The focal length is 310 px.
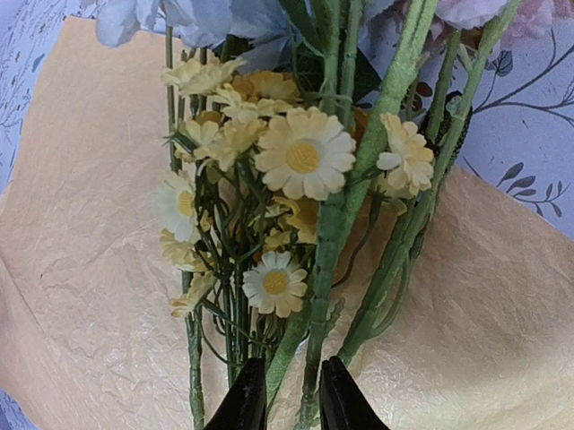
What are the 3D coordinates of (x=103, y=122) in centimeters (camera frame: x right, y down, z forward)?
(-12.3, -6.1, 17.2)

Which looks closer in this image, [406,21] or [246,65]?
[406,21]

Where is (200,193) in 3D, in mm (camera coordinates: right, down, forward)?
(-26, -6, 88)

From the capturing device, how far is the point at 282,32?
9.7cm

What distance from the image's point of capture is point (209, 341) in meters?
0.139

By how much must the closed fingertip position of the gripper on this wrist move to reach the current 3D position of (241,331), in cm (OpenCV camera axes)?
(-1.9, -0.8, 1.5)

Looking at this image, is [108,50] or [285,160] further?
[108,50]

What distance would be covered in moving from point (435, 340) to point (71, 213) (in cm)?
23.7

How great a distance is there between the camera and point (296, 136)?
68 millimetres

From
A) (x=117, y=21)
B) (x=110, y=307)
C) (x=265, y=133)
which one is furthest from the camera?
(x=110, y=307)

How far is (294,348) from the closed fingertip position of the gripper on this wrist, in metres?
0.010

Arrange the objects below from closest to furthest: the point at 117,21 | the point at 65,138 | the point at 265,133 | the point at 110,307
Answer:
the point at 265,133 → the point at 117,21 → the point at 110,307 → the point at 65,138

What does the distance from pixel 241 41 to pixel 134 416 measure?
0.242m

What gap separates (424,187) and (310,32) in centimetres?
5.3

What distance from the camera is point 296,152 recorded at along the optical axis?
6.9 centimetres

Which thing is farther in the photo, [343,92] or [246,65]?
[246,65]

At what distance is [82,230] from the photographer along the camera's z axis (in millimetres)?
180

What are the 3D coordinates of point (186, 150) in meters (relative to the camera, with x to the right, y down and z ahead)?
(-0.030, -0.019, 0.087)

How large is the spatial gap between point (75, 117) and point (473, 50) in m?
0.248

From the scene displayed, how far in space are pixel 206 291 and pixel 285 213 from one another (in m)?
0.038

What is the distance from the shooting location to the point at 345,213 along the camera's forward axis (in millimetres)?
87

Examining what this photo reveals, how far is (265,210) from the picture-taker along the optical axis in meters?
0.092

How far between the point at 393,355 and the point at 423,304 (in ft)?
0.080

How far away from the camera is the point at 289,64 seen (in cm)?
10.1

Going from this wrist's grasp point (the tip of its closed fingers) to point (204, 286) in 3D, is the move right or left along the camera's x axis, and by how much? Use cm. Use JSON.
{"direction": "left", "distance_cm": 3.0}

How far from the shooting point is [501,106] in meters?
0.099

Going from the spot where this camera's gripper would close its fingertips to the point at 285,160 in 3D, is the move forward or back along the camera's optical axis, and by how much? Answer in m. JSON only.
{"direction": "back", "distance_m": 0.025}
